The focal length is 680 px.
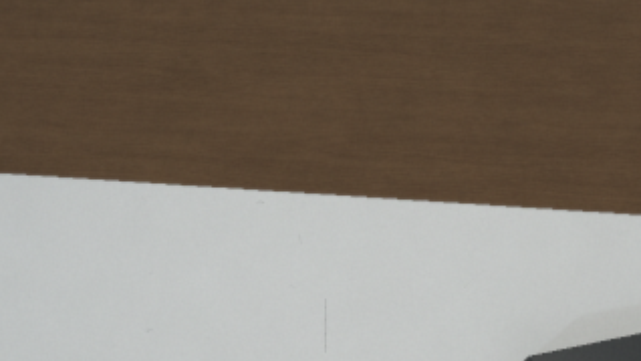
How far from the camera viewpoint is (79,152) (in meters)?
1.306

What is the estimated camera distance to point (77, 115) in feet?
4.439

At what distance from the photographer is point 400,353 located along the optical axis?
0.435 m

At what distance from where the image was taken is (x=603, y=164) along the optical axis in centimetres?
127.4

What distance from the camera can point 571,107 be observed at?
134.3 cm

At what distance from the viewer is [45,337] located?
0.442 meters

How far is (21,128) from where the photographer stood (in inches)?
52.72

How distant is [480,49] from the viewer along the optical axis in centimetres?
142.5
